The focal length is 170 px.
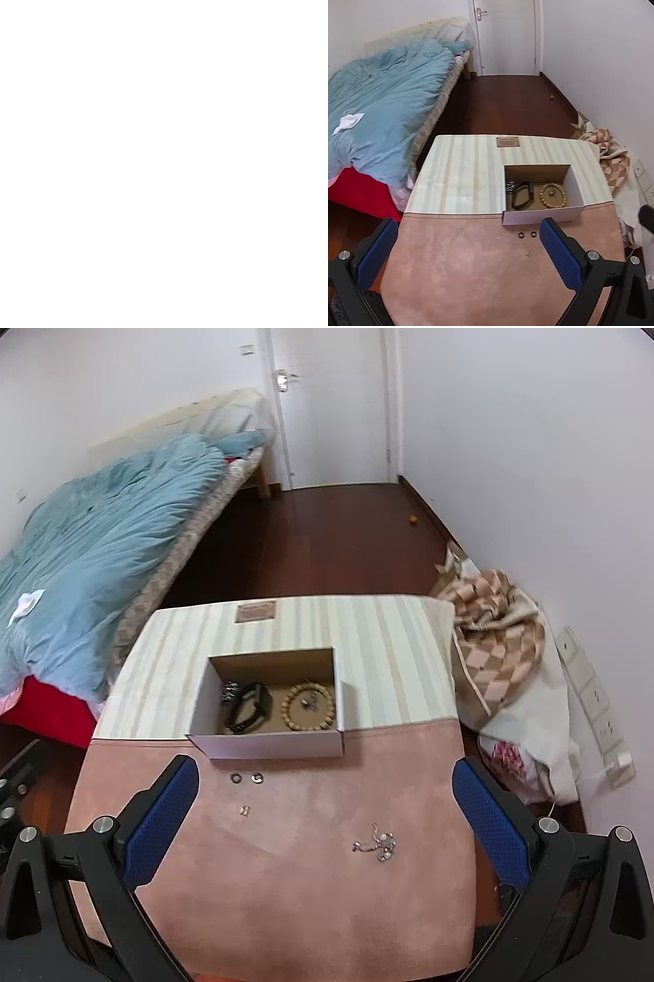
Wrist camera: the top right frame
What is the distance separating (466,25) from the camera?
1626 millimetres

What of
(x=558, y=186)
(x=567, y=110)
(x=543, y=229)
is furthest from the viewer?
(x=567, y=110)

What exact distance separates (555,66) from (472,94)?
106.1cm

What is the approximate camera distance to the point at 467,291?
10.55 inches

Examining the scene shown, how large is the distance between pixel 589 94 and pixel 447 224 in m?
1.402

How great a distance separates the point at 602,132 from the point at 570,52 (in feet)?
3.289

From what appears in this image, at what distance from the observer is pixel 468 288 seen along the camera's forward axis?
0.272 metres

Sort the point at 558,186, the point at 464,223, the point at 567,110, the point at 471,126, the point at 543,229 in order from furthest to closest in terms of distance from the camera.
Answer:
the point at 567,110, the point at 471,126, the point at 558,186, the point at 464,223, the point at 543,229

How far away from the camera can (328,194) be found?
0.579 meters

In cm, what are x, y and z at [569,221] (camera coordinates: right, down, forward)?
(19.1, 13.5, 36.8)

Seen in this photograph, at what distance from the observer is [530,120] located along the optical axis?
1.462 meters

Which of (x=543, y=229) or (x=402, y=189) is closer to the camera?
(x=543, y=229)

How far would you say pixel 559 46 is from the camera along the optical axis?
1456 mm

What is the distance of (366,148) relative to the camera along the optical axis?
39.1 cm

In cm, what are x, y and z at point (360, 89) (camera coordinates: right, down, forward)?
(-92.8, -56.0, 90.7)

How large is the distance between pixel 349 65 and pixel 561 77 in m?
2.427

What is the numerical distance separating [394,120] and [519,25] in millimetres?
2233

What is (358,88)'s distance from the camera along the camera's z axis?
0.948 metres

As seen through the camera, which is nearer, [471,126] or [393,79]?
[393,79]

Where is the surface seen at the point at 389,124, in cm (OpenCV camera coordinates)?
(-29.9, -12.0, 44.3)

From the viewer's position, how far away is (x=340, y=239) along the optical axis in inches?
27.16

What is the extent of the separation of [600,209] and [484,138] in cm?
42.6

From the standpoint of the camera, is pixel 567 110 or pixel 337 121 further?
pixel 567 110
